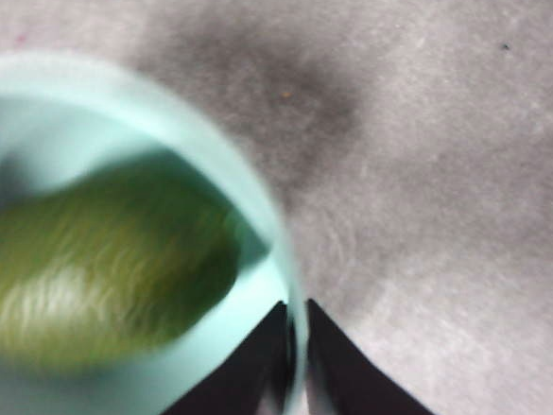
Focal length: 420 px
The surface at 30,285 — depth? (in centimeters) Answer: about 11 cm
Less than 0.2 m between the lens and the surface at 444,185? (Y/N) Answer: Y
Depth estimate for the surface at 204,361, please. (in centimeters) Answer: about 14 cm
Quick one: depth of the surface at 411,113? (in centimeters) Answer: about 14 cm
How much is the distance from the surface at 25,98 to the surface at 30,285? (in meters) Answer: about 0.06 m
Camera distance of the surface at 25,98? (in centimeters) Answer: about 13 cm
